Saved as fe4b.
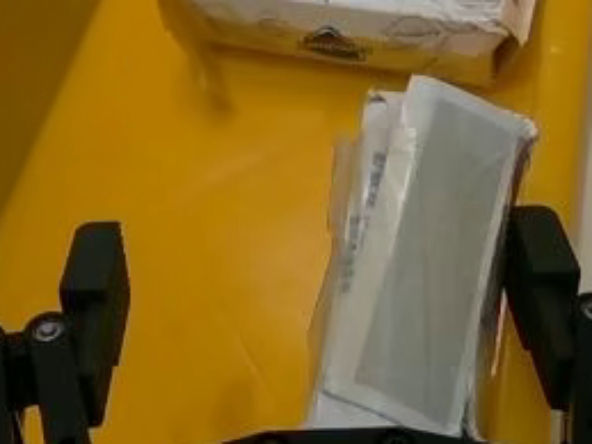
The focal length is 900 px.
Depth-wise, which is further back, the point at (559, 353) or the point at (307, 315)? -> the point at (307, 315)
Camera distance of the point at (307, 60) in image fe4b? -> ~293 mm
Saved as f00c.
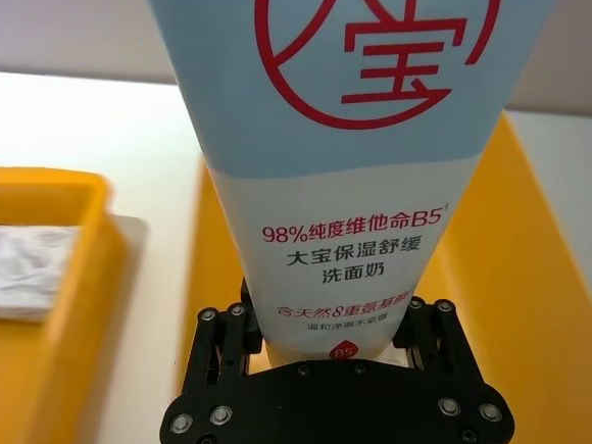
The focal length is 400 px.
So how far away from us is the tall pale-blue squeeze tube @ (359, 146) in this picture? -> ~77 mm
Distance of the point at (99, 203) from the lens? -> ~274 mm
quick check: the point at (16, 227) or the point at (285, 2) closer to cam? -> the point at (285, 2)
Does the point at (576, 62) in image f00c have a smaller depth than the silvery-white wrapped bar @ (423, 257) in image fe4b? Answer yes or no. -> no
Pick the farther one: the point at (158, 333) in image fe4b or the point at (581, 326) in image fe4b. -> the point at (158, 333) in image fe4b
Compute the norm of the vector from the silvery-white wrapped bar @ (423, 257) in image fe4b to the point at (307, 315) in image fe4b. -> ~108 mm
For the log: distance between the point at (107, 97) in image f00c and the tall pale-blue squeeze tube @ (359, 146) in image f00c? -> ~421 mm
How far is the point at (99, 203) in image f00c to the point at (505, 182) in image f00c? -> ~281 mm
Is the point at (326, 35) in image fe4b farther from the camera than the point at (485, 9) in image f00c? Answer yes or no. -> yes
